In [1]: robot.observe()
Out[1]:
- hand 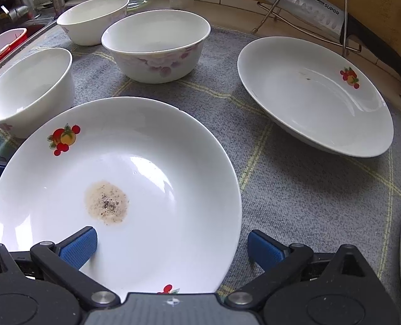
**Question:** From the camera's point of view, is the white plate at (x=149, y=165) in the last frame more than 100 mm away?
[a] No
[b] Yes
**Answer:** b

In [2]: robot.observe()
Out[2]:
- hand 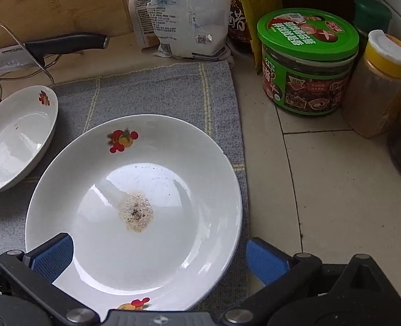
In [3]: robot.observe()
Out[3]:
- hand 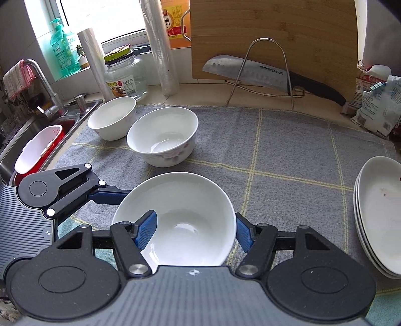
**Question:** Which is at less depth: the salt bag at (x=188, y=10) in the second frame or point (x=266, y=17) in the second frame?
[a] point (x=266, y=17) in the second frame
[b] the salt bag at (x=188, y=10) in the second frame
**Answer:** a

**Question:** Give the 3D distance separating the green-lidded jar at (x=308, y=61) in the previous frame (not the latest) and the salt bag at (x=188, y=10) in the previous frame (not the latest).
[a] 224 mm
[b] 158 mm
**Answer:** b

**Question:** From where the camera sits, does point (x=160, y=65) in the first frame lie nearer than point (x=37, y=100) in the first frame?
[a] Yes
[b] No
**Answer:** b

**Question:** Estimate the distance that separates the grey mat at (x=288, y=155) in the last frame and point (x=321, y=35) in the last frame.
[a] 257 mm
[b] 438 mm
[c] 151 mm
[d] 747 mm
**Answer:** a

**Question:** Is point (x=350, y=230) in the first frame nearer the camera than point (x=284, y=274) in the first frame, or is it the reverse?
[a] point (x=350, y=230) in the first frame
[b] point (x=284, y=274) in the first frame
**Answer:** b

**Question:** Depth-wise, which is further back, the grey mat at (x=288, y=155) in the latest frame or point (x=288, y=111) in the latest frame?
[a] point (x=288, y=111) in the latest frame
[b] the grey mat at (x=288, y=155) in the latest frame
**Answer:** a

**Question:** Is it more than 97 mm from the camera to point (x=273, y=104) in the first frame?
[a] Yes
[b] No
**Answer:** a

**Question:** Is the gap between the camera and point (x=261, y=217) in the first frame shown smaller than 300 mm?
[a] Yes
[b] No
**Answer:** a

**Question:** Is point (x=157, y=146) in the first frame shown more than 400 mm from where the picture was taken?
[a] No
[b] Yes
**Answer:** a

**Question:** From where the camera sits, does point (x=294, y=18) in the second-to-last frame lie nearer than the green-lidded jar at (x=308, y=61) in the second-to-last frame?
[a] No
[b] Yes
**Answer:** a

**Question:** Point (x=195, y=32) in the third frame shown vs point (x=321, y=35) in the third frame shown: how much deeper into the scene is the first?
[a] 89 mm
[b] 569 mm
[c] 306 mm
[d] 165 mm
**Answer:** a

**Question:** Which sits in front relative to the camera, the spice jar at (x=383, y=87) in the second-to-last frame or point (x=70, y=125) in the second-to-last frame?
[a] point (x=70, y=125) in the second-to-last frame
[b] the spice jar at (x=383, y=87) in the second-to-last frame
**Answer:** b

